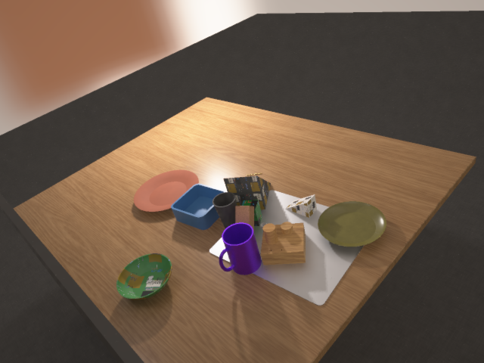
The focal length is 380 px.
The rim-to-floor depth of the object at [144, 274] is 3.6 cm.
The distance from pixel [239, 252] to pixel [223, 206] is 18.5 cm.
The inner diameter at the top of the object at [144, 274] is 15.4 cm.
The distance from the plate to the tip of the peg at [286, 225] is 2.0 cm.
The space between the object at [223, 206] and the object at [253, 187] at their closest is 3.1 cm.
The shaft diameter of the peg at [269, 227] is 3.4 cm.
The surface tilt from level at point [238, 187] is 90 degrees.
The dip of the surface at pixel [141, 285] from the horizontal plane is 0 degrees.
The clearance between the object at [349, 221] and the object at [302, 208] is 3.9 cm.
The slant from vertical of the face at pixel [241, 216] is 43 degrees.
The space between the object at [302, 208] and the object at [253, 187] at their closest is 6.5 cm.
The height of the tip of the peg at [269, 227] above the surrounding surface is 4.7 cm.
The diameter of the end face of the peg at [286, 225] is 3.2 cm.
